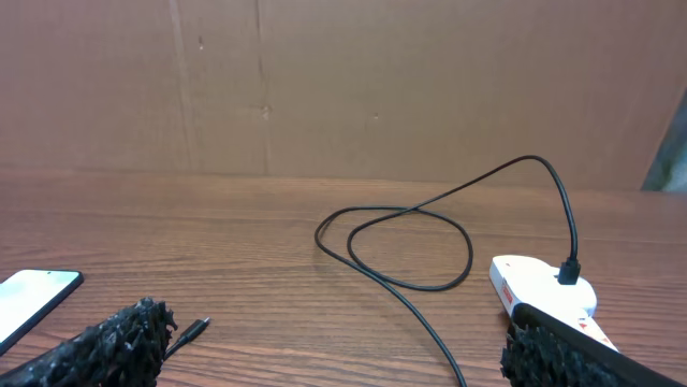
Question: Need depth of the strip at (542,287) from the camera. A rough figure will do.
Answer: approximately 0.30 metres

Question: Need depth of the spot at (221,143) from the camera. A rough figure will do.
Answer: approximately 0.63 metres

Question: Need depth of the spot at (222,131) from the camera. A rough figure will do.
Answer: approximately 0.63 metres

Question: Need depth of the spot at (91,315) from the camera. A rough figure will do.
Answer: approximately 0.34 metres

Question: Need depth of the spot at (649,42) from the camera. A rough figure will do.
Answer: approximately 0.52 metres

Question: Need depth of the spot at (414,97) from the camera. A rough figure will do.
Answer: approximately 0.58 metres

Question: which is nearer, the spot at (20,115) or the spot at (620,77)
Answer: the spot at (620,77)

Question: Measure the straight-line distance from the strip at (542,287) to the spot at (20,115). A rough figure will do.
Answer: approximately 0.87 metres

